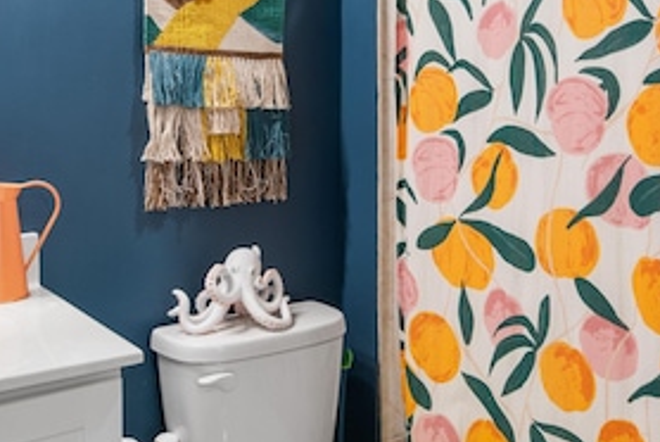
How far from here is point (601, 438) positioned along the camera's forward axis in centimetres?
137

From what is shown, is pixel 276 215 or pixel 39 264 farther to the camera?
pixel 276 215

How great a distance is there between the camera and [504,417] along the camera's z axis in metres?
1.54

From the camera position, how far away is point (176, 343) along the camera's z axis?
1.62 m

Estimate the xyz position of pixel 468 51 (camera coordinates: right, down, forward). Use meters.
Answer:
(0.28, -0.34, 1.55)

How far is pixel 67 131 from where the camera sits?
159 centimetres

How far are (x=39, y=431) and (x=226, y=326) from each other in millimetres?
610

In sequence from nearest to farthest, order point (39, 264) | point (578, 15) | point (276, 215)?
1. point (578, 15)
2. point (39, 264)
3. point (276, 215)

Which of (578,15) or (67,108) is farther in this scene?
(67,108)

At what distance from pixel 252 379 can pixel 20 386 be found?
0.62 metres

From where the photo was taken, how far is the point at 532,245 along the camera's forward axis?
1.45m

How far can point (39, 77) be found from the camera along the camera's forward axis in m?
1.55

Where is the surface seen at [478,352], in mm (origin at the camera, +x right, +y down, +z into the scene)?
(295, 258, 1585)

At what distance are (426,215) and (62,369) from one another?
0.84 m

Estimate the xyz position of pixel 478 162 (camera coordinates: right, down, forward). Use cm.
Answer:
(29, -12, 154)

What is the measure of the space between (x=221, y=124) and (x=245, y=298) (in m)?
0.39

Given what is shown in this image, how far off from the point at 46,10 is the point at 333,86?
2.31 feet

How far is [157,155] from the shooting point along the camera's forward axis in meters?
1.67

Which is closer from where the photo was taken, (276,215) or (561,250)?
(561,250)

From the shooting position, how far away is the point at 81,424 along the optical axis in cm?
115

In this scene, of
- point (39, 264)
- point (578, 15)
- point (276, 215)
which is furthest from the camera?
point (276, 215)

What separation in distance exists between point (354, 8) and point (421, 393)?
91 centimetres

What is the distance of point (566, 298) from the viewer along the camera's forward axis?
1.40 metres
